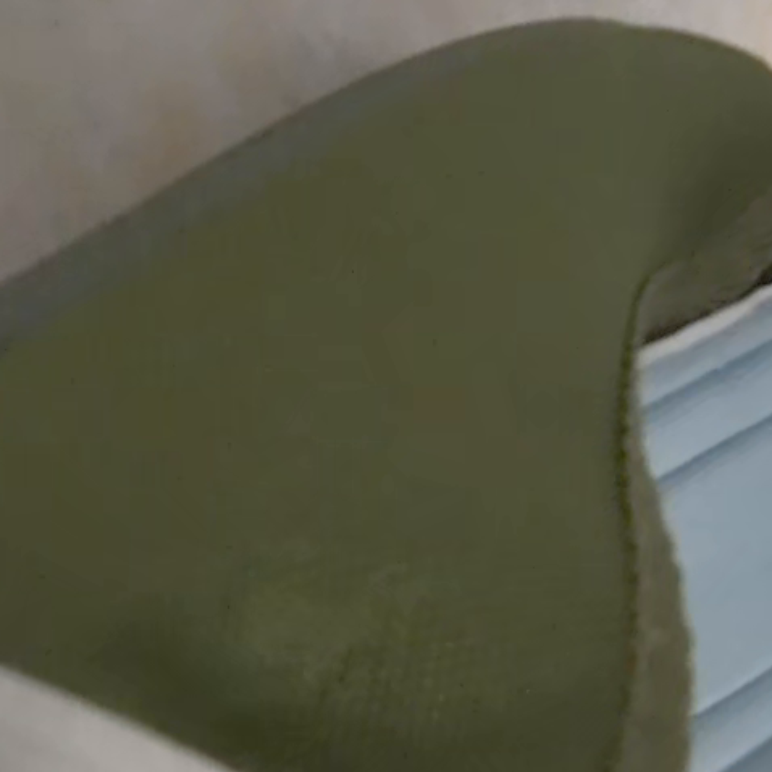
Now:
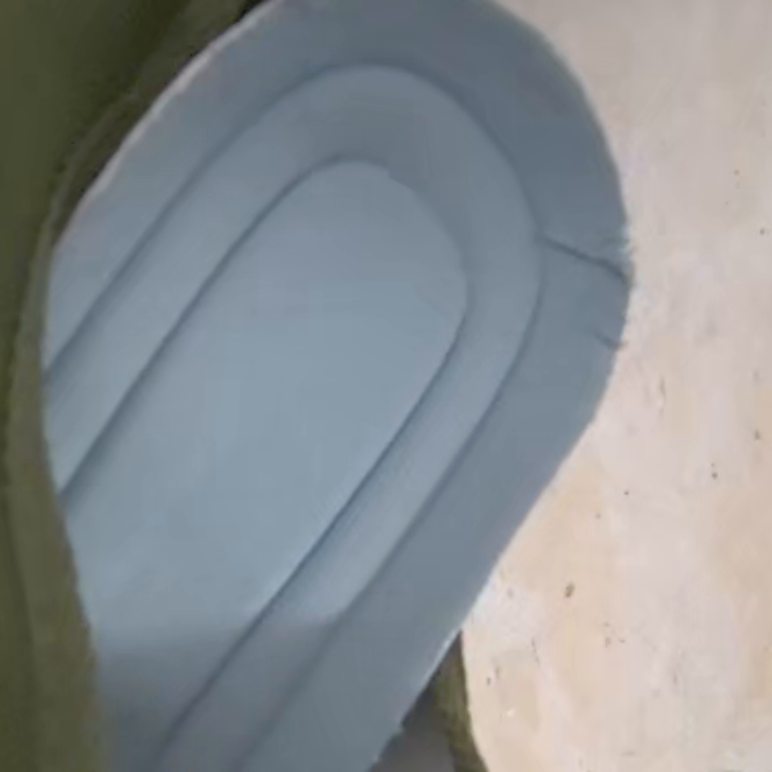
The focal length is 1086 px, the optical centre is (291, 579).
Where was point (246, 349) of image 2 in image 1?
moved
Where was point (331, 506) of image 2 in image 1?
moved
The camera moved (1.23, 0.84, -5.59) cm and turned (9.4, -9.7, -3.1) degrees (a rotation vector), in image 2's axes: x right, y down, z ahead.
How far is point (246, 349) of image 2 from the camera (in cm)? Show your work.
In image 1: it moved, so can't triangulate
Depth by eye ≈ 12.3 cm
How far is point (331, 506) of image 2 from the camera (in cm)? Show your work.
In image 1: it moved, so can't triangulate
Depth by eye ≈ 12.8 cm
